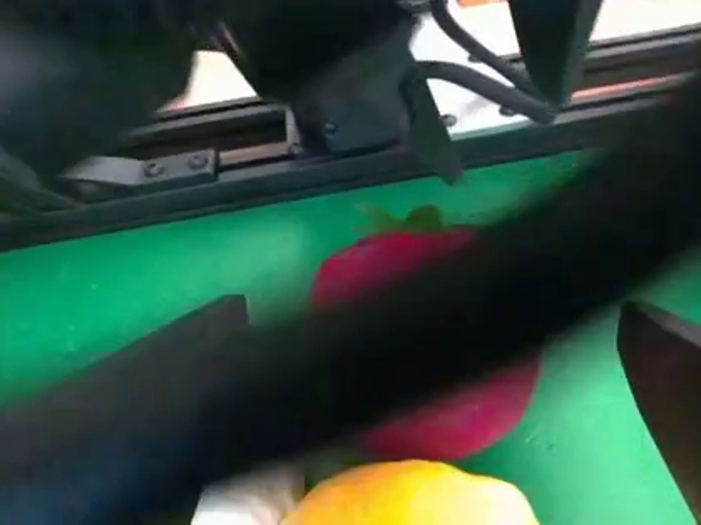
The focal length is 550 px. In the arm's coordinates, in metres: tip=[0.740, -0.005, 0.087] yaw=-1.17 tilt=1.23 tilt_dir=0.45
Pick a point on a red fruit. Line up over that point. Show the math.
Red fruit: pixel (454, 427)
Where the gripper would land: (449, 426)
Error right in the image ≈ 0.001 m
Error up in the image ≈ 0.002 m
Image right, in the arm's axes = (cos(yaw), sin(yaw)) = (cos(-1.17), sin(-1.17)) = (0.390, -0.921)
Image up, in the arm's axes = (-sin(yaw), cos(yaw)) = (0.921, 0.390)
Move = error right × image right + error up × image up = 0.001 × (0.390, -0.921) + 0.002 × (0.921, 0.390) = (0.002, 0.000) m
New position = tip + move = (0.740, -0.005) + (0.002, 0.000) = (0.742, -0.005) m
Length of the move = √(0.002² + 0.000²) = 0.002 m
Lined up before moving (within 0.02 m)? 0.002 < 0.02, so yes
